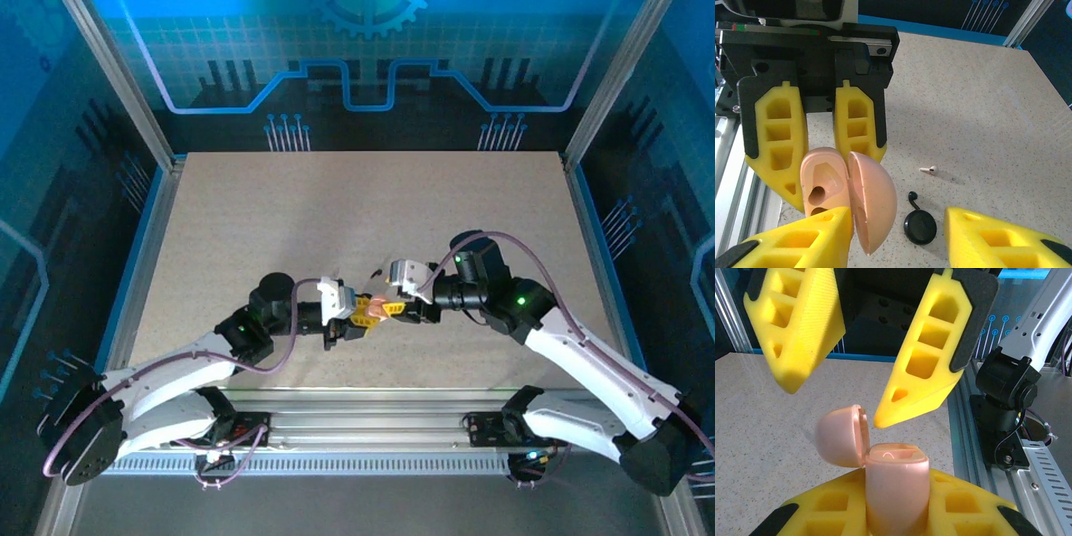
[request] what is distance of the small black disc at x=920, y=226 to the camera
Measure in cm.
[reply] Around 31.4 cm
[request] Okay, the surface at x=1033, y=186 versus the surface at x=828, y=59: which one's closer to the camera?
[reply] The surface at x=828, y=59
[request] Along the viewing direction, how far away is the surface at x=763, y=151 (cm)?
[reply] Around 10.0 cm
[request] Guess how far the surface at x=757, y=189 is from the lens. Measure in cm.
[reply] Around 31.4 cm
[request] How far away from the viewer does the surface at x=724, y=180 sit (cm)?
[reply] Around 30.9 cm
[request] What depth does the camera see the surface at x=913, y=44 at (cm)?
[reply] Around 61.2 cm
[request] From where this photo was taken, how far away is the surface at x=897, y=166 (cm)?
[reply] Around 38.3 cm
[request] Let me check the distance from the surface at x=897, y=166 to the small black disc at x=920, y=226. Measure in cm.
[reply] Around 10.9 cm
